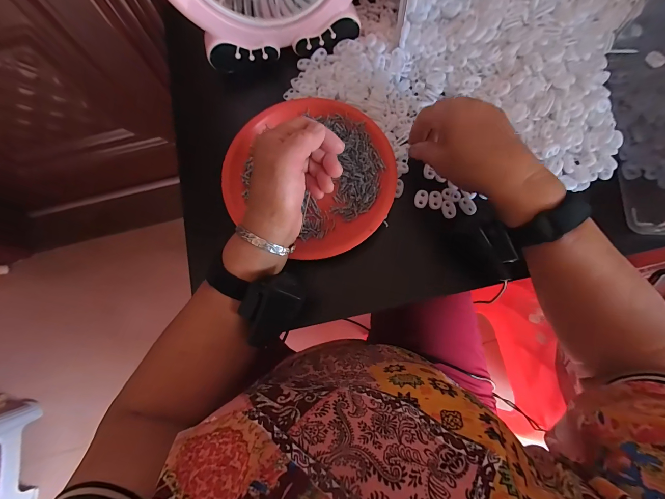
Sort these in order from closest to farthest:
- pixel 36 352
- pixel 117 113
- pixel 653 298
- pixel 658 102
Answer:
pixel 653 298
pixel 658 102
pixel 117 113
pixel 36 352

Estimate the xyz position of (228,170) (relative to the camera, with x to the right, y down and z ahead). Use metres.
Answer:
(-0.122, -0.092, 0.355)

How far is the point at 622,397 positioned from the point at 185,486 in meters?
0.309

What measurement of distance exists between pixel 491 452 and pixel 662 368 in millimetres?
164

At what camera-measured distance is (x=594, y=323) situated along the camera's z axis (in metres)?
0.252

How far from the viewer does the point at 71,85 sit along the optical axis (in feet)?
2.416

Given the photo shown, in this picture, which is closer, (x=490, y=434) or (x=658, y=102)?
(x=490, y=434)

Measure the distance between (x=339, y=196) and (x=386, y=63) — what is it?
0.592ft

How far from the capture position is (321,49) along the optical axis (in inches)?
15.59

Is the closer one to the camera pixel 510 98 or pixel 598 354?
pixel 598 354

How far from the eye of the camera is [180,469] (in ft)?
0.657

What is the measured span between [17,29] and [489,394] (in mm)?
1126

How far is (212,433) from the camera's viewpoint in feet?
0.740

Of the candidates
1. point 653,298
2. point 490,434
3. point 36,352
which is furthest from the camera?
point 36,352

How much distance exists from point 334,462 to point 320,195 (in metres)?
0.221

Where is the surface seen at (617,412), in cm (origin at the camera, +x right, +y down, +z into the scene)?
(20.2, 11.5, 21.5)

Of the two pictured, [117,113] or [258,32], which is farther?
[117,113]

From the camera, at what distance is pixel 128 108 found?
2.671 ft

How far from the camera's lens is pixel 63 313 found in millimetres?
1330

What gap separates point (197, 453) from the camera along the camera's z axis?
213 mm

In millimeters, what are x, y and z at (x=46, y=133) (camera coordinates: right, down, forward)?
(-803, -326, 853)

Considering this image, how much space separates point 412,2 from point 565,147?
0.803 feet

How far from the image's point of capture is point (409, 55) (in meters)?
0.378
